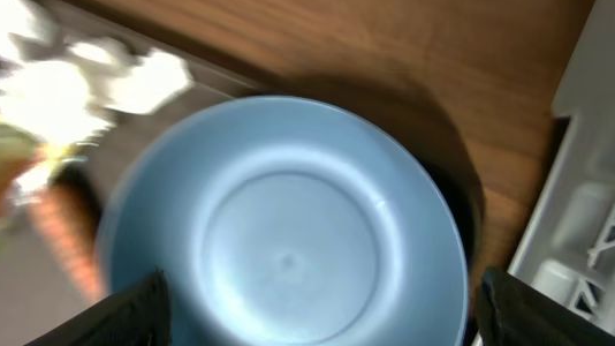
how far is the spot at 61,150 from the spot at 265,292 in real life 16.2 centimetres
At what distance from the camera does the spot at 417,110 appear? 23.2 centimetres
Guess how far the spot at 400,231 is from the lens. 22.6 centimetres
Could you check if the spot at 387,59 is closer to the camera than 10 centimetres? no
Tell me the distance from the viewpoint to the spot at 265,292. 25.2 centimetres
How far are the spot at 417,110 and the spot at 211,185 from each other? 14.0 centimetres
